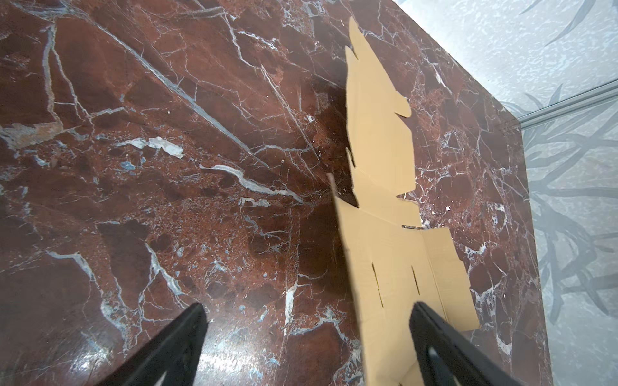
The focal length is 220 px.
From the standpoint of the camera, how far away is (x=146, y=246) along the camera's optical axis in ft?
0.655

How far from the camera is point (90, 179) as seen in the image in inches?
7.47

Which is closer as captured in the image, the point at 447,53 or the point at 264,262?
the point at 264,262

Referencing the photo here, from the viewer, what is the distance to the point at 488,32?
0.537 meters

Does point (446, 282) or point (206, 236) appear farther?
point (446, 282)

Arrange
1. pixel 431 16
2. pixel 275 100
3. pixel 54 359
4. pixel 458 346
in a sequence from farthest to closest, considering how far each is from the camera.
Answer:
pixel 431 16, pixel 275 100, pixel 54 359, pixel 458 346

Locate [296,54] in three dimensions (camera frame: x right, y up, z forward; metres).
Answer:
(-0.016, 0.191, 0.323)

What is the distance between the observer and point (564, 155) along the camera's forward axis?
0.647m

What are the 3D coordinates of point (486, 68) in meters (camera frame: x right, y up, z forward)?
(0.508, 0.328, 0.616)

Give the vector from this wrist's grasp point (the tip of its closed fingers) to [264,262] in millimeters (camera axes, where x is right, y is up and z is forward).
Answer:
(-49, -26, 152)

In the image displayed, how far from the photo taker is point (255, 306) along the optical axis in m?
0.234

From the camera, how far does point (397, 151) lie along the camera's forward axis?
0.383 meters

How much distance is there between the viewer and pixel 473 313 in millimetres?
359

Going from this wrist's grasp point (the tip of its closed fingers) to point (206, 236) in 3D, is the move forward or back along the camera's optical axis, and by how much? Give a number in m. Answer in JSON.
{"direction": "forward", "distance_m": 0.129}

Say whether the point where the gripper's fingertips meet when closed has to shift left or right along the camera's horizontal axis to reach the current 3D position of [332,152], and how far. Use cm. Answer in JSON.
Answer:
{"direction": "right", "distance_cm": 3.7}

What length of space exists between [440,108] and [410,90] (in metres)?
0.102

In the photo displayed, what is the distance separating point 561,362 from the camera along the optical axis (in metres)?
0.533

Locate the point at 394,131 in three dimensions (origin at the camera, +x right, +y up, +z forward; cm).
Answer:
(15.6, 10.2, 39.0)

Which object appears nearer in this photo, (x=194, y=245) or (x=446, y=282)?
(x=194, y=245)

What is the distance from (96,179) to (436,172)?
0.514 meters

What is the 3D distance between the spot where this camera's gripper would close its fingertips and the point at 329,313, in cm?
20.3

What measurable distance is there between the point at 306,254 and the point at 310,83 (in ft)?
0.765

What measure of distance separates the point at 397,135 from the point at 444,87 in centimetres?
25.0

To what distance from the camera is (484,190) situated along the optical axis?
1.710 ft

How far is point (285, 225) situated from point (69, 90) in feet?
0.770

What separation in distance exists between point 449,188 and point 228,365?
47.3cm

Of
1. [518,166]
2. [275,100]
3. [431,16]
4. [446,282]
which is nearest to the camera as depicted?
[275,100]
